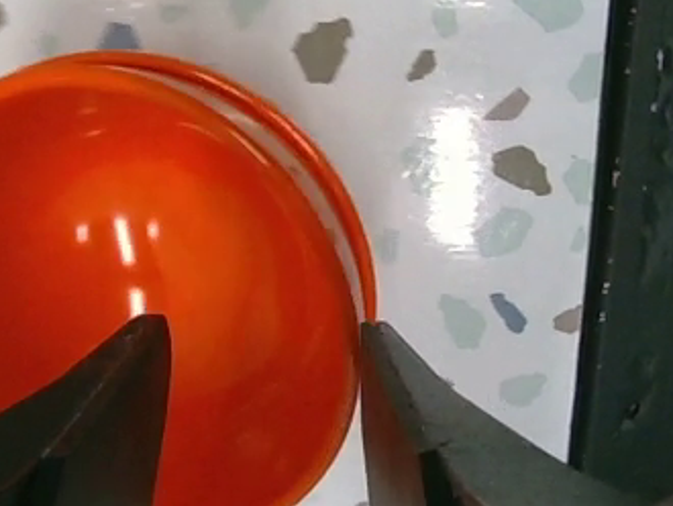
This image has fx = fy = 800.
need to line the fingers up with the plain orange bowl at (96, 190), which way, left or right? left
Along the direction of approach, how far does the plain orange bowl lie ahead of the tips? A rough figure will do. 0.06 metres
